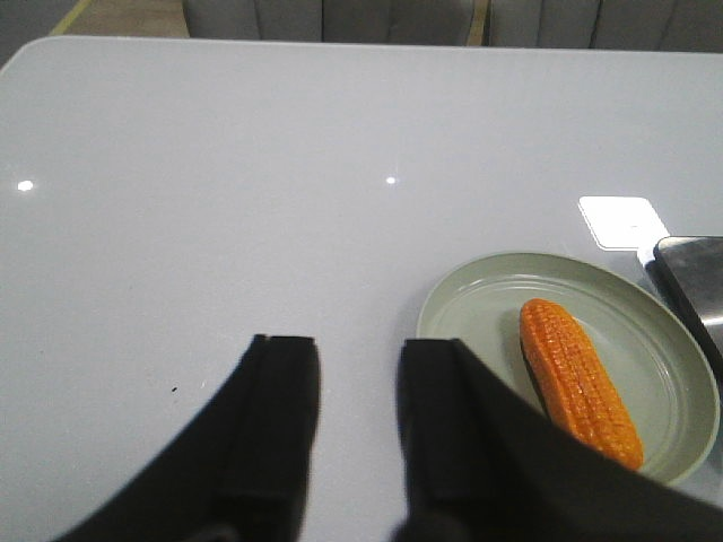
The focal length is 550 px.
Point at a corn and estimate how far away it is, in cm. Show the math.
Position in the image: (583, 403)
Edges: (544, 404), (606, 373)
Size in the image = √((606 - 544)² + (404 - 373)²) = 69 px
Real size ≈ 4.2 cm
Distance = focal length × real size / size in the image = 550 × 4.2 / 69 = 33.5 cm
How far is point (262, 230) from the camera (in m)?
0.496
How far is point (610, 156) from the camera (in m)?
0.611
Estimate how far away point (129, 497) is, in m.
0.069
